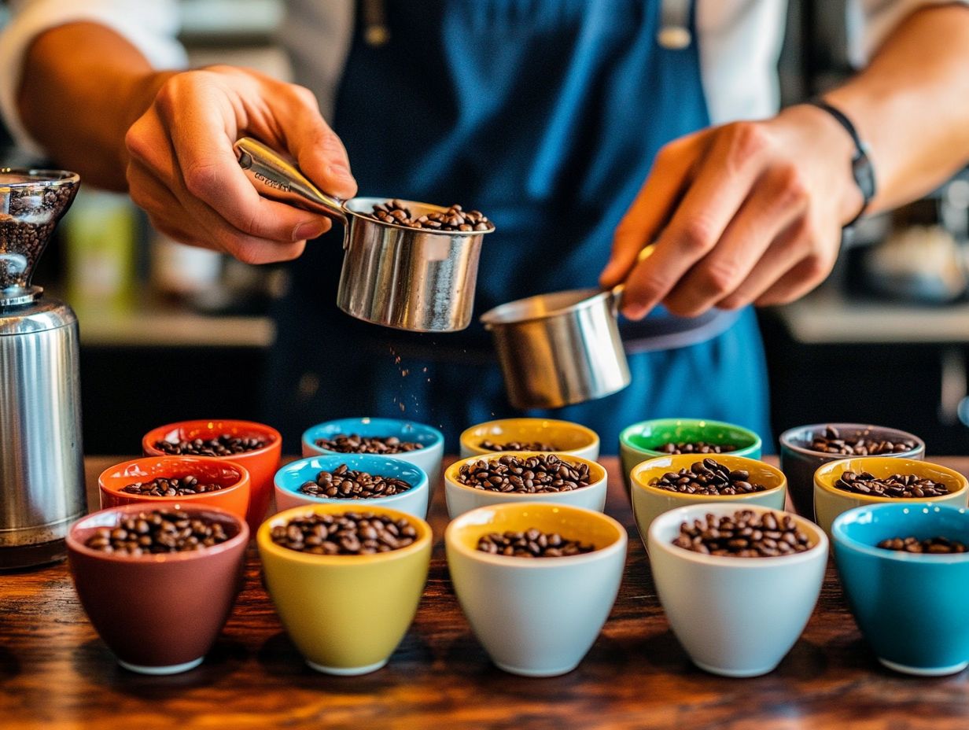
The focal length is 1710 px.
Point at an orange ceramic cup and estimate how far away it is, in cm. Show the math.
Location: (179, 470)
Opposite edges: (98, 480), (249, 484)
Span in pixels = sqrt((249 - 98)**2 + (484 - 480)**2) = 151 px
Real span ~ 7.7 cm
Depth = focal length * real span / span in pixels = 1710 * 7.7 / 151 = 87.2 cm
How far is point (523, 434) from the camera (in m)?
1.02
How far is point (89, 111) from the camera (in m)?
1.08
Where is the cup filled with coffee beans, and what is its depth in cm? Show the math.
Location: (158, 580)
Opposite edges: (82, 604), (243, 551)
Span in pixels = sqrt((243 - 82)**2 + (604 - 551)**2) = 169 px
Real span ~ 7.5 cm
Depth = focal length * real span / span in pixels = 1710 * 7.5 / 169 = 75.9 cm
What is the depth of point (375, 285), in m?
0.89
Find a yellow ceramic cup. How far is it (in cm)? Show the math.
Location: (345, 595)
Opposite edges: (266, 579), (417, 606)
Span in pixels = sqrt((417 - 266)**2 + (606 - 579)**2) = 153 px
Real span ~ 6.8 cm
Depth = focal length * real span / span in pixels = 1710 * 6.8 / 153 = 76.0 cm
